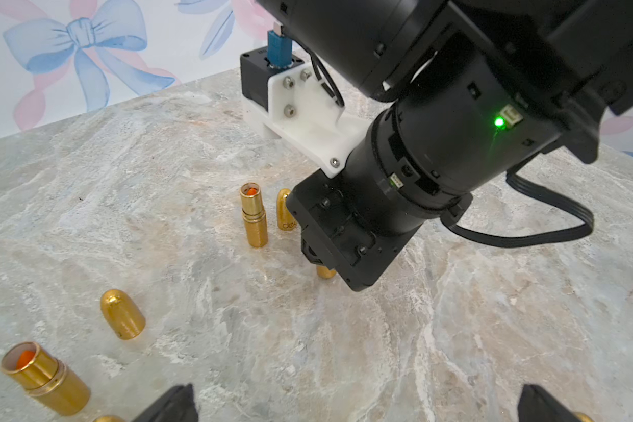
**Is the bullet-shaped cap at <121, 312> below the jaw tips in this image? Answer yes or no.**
No.

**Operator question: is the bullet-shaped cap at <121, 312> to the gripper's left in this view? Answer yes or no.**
Yes

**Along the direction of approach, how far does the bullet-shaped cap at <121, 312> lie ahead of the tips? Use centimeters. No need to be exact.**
Along where the gripper points, the separation between its tips and the bullet-shaped cap at <121, 312> is 12 cm.

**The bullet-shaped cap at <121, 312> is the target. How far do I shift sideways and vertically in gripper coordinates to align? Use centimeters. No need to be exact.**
In gripper coordinates, pointing the fingers straight at the bullet-shaped cap at <121, 312> calls for a shift of 16 cm to the left and 8 cm down.

